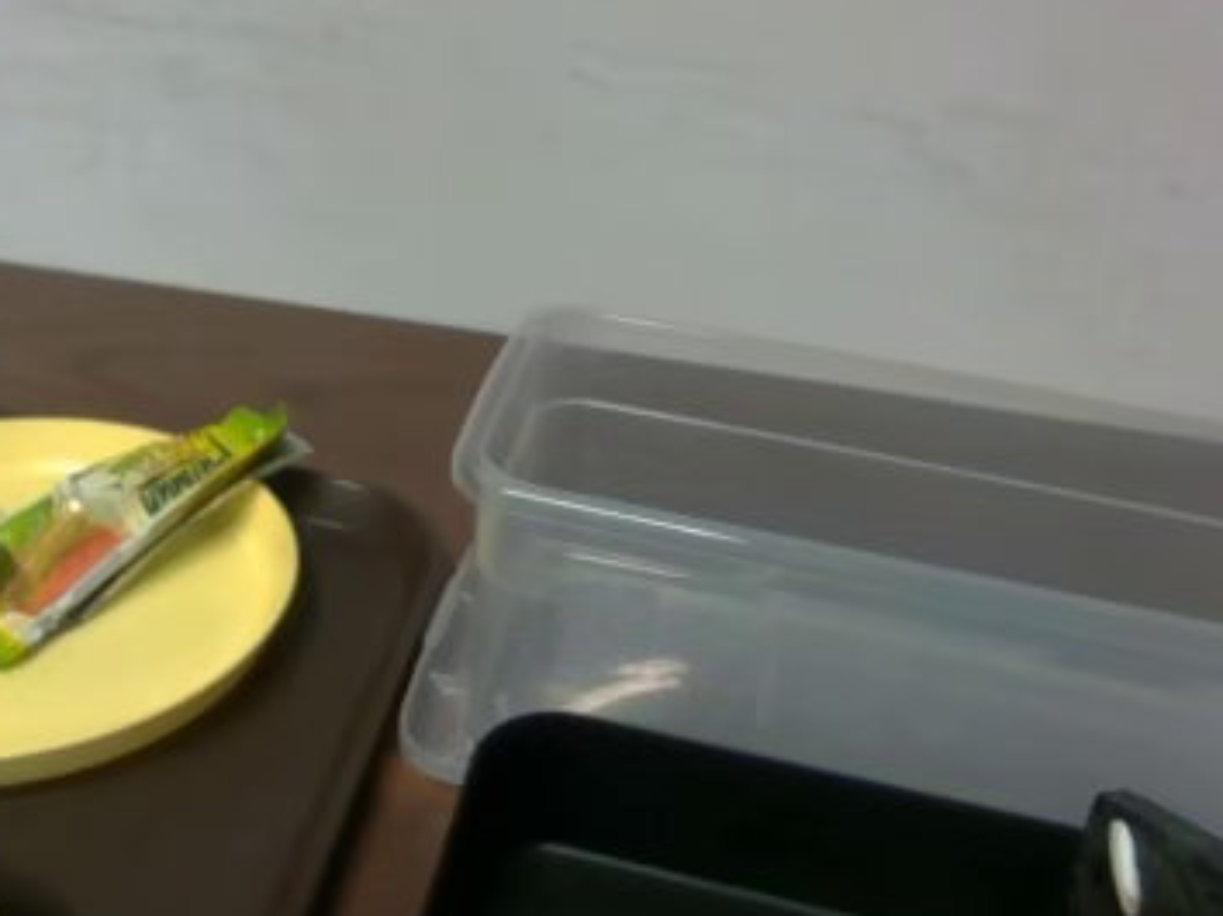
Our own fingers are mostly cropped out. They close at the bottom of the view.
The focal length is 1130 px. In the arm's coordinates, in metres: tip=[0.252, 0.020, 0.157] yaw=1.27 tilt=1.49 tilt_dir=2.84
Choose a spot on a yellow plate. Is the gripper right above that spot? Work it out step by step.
Yellow plate: at (36, 720)
Spot straight below the gripper: below the picture
Gap right in the picture ≈ -0.121 m
Gap up in the picture ≈ 0.181 m
Picture right, in the arm's axes = (cos(yaw), sin(yaw)) = (cos(1.27), sin(1.27)) = (0.296, 0.955)
Picture up, in the arm's axes = (-sin(yaw), cos(yaw)) = (-0.955, 0.296)
Move = gap right * picture right + gap up * picture up = -0.121 * (0.296, 0.955) + 0.181 * (-0.955, 0.296) = (-0.209, -0.062) m
Target = tip + move = (0.252, 0.020) + (-0.209, -0.062) = (0.043, -0.042) m
Distance to move = sqrt((-0.209)^2 + (-0.062)^2) = 0.218 m
Lined up (within 0.02 m)? 0.218 >= 0.02, so no
